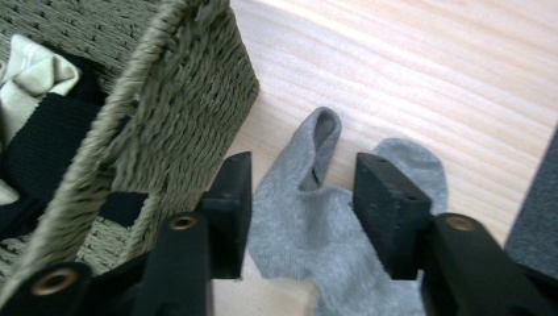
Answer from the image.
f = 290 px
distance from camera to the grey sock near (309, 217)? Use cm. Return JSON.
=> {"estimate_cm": 19.0}
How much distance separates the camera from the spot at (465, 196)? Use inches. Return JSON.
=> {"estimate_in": 7.5}
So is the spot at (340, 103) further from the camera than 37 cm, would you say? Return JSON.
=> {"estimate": false}
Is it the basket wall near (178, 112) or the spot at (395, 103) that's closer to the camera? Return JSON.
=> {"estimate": "basket wall near (178, 112)"}
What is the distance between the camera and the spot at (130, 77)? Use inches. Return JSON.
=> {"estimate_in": 3.5}
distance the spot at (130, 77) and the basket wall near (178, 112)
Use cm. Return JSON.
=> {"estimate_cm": 3.4}
